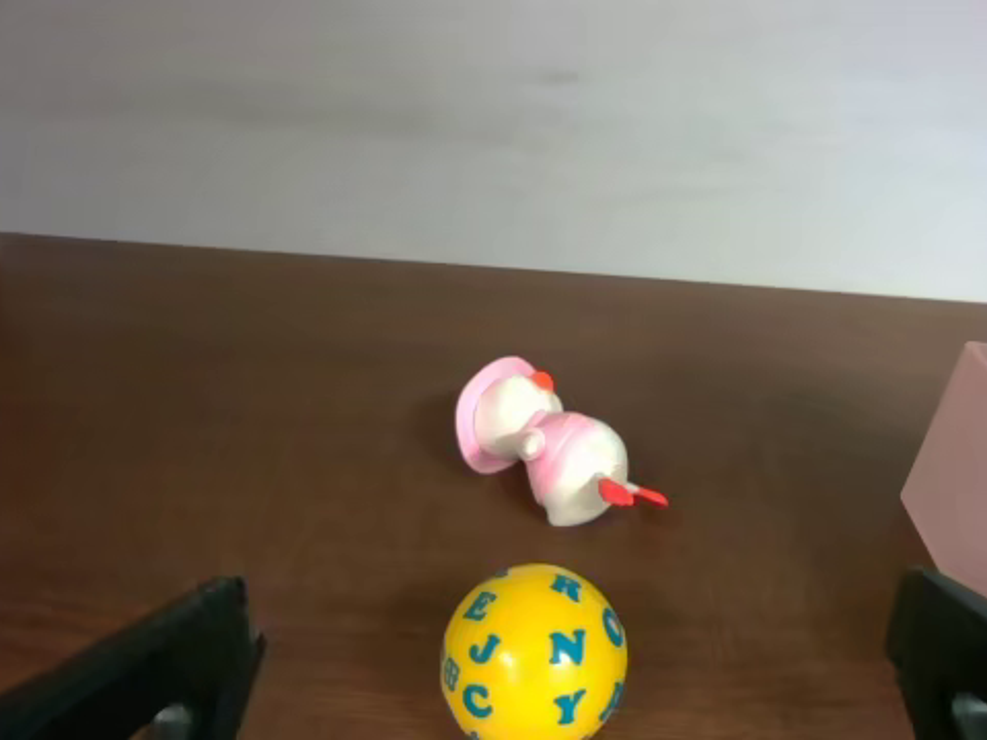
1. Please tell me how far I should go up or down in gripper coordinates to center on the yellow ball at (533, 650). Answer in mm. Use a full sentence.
The up/down move of the end effector in its own frame that lines it up with the yellow ball at (533, 650) is 109mm down.
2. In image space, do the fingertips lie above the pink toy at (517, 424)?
No.
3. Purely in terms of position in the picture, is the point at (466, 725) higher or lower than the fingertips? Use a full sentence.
The point at (466, 725) is lower in the picture.
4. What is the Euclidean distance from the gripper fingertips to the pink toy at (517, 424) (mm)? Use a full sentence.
The pink toy at (517, 424) lies roughly 257mm from the fingertips.
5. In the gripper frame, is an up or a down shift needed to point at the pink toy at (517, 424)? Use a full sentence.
To aim directly at the pink toy at (517, 424), the end effector must shift, in its own frame, down.
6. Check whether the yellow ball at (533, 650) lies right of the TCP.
no
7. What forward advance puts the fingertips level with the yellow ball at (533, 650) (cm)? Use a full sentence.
The gripper's remaining advance to be level with the yellow ball at (533, 650) is 8.8cm.
